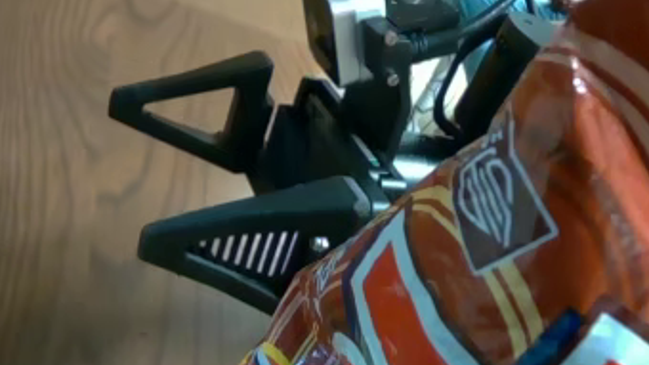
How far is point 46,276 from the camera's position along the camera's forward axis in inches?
16.77

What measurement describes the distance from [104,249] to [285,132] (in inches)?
8.05

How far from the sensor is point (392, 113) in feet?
0.903

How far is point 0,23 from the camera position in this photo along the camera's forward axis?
622 millimetres

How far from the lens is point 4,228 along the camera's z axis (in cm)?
44.2

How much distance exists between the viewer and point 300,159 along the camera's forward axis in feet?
1.012

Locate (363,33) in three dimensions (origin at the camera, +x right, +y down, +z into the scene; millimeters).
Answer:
(17, -61, 254)

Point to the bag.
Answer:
[586,283]

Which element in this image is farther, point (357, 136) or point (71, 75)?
point (71, 75)

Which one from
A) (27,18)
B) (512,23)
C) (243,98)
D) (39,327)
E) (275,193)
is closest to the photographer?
(275,193)

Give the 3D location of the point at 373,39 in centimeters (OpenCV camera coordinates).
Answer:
(2.1, -5.8, 25.1)

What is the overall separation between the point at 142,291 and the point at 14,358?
0.093 m

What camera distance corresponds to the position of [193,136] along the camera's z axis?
332 millimetres

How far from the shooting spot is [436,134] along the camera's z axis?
0.326 meters

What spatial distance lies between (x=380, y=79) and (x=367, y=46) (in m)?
0.015

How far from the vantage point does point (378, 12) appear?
0.252 meters

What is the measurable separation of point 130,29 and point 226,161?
43.5 cm

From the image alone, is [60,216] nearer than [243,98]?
No
